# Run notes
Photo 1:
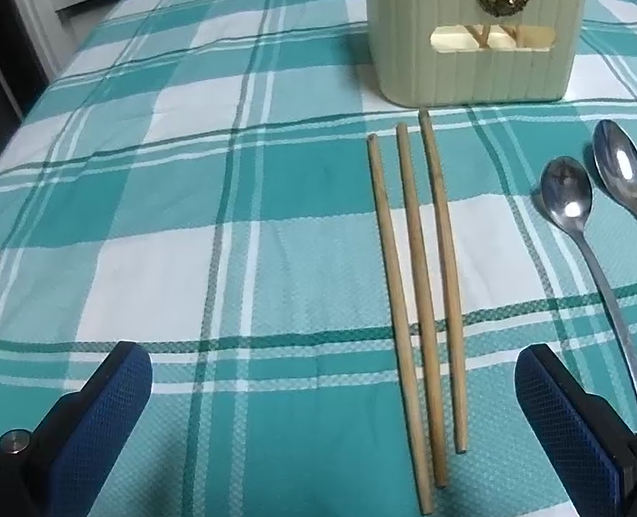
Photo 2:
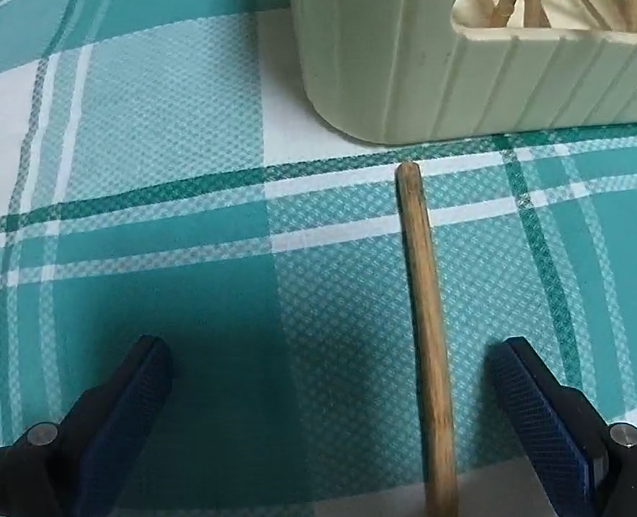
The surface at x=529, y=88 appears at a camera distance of 111 millimeters.
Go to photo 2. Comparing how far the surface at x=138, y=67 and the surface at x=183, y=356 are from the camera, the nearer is the surface at x=183, y=356.
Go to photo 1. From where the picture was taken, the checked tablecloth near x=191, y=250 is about 252 millimeters away.
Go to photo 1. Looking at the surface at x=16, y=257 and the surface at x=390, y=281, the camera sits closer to the surface at x=390, y=281.
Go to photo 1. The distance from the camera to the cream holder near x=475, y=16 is 249 millimeters.
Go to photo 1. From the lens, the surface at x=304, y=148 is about 296 millimeters away.
